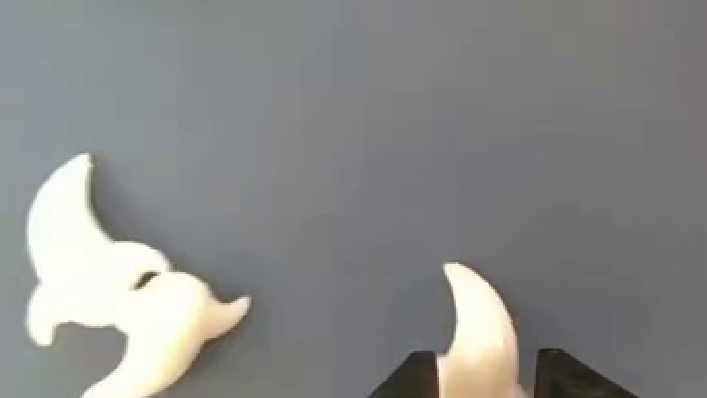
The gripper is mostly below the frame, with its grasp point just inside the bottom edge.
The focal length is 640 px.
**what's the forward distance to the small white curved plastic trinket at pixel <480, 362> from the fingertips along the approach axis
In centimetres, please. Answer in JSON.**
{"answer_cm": 1.3}

